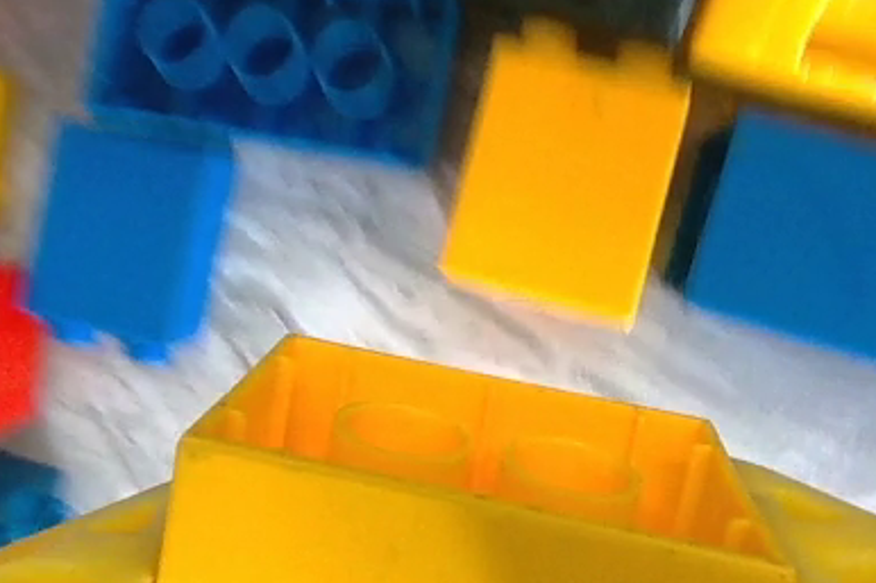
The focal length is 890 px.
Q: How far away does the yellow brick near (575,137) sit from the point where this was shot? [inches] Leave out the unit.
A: 5.5
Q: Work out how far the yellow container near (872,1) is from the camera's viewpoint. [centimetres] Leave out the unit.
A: 12.3
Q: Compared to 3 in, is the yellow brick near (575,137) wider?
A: no
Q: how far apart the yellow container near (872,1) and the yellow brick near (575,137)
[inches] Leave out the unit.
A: 1.8
